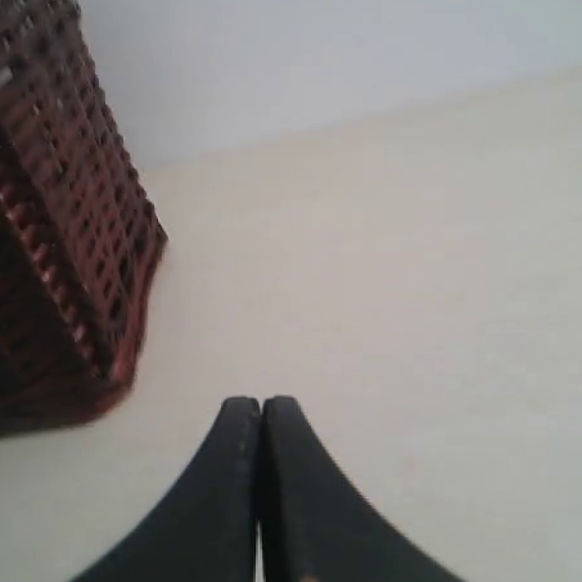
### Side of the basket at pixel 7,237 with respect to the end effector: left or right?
Confirmed: left.

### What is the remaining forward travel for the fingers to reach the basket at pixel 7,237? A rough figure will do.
Estimated 21 centimetres.

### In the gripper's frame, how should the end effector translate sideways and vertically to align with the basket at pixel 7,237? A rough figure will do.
Move the gripper 13 centimetres to the left and 3 centimetres down.

